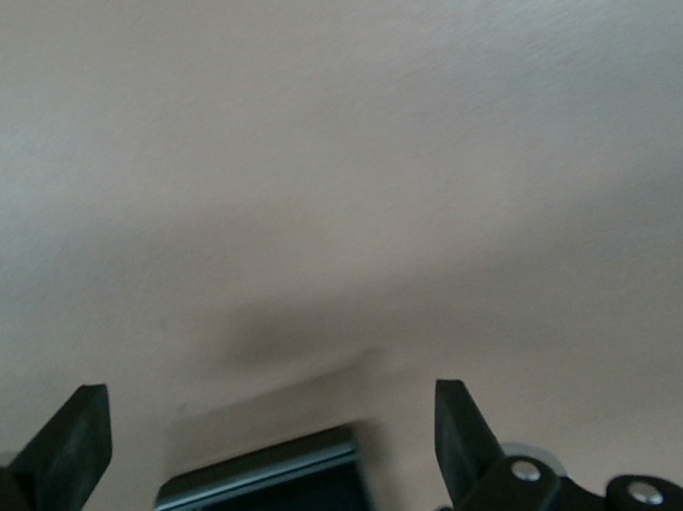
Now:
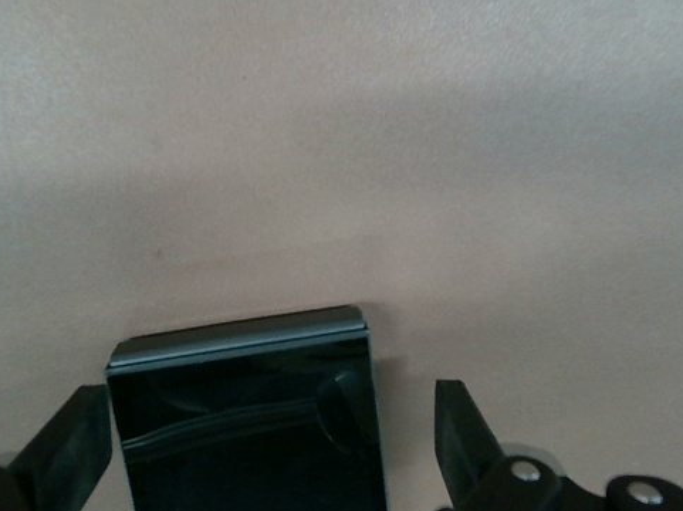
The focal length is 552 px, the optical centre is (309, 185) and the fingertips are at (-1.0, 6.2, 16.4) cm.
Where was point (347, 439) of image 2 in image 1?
out of view
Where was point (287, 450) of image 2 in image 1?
out of view
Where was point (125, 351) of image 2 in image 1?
[166, 494]
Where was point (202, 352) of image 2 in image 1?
[229, 489]
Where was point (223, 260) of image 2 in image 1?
[235, 404]
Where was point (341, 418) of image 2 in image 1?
out of view
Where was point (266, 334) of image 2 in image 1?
[278, 465]
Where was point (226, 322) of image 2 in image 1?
[246, 454]
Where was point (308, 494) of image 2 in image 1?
out of view
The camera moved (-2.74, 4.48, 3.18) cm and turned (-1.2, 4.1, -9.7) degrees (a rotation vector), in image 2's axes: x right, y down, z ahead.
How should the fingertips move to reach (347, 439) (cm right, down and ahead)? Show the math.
In image 1: out of view, so can't triangulate
Estimated depth ≈ 15.3 cm
Right of the camera = (x - centre x) · depth / focal length = (347 - 309) · 15.3 / 552 = 1.1 cm
Down from the camera = (y - centre y) · depth / focal length = (439 - 185) · 15.3 / 552 = 7.0 cm
Offset = (right, down, depth) - fingertips = (1.1, 7.0, 15.3) - (-1.0, 6.2, 16.4) = (2.1, 0.8, -1.1) cm
Between the fingers? maybe
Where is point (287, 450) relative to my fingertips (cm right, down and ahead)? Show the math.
In image 1: out of view, so can't triangulate
Estimated depth ≈ 15.2 cm
Right of the camera = (x - centre x) · depth / focal length = (287 - 309) · 15.2 / 552 = -0.6 cm
Down from the camera = (y - centre y) · depth / focal length = (450 - 185) · 15.2 / 552 = 7.3 cm
Offset = (right, down, depth) - fingertips = (-0.6, 7.3, 15.2) - (-1.0, 6.2, 16.4) = (0.4, 1.1, -1.2) cm
Between the fingers? maybe
